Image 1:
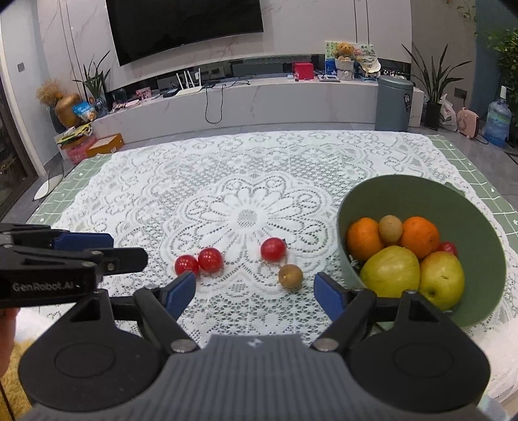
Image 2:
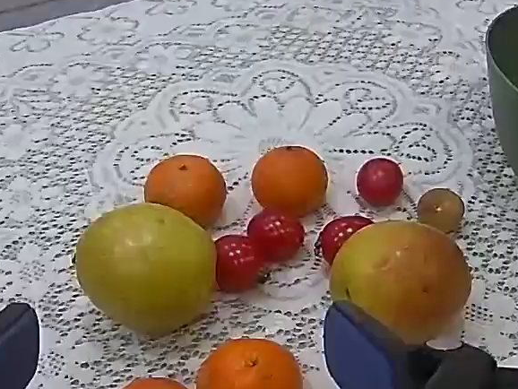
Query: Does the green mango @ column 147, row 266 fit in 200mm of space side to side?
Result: Yep
